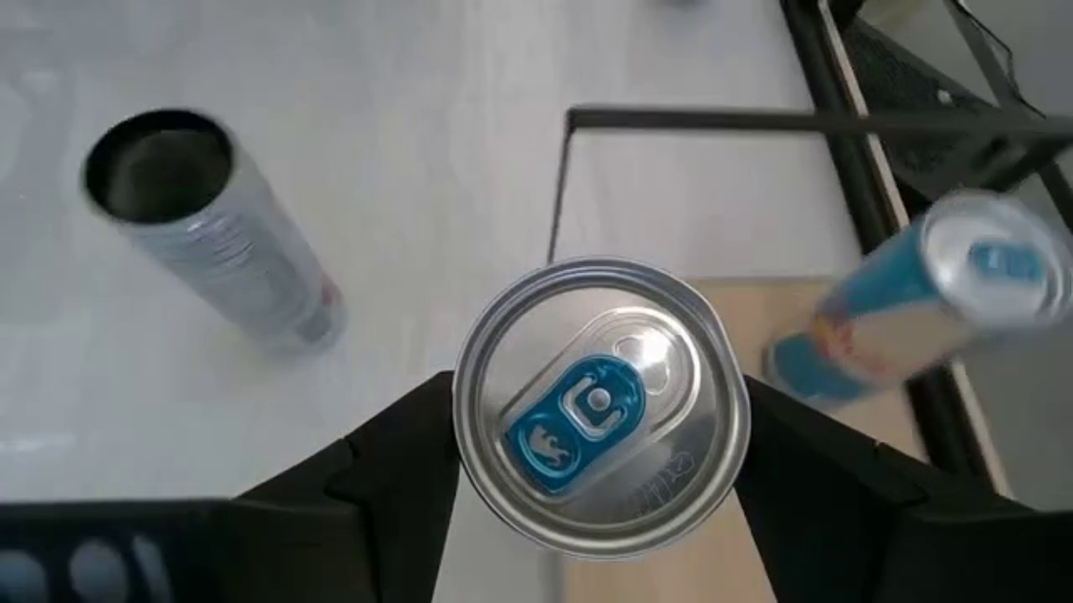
Which is the more distant of the can near (601, 399) and the silver-and-blue canned beverage near (959, 285)? The silver-and-blue canned beverage is further.
Can I get the width of the can near (601, 399)? Best guess: 1.9 in.
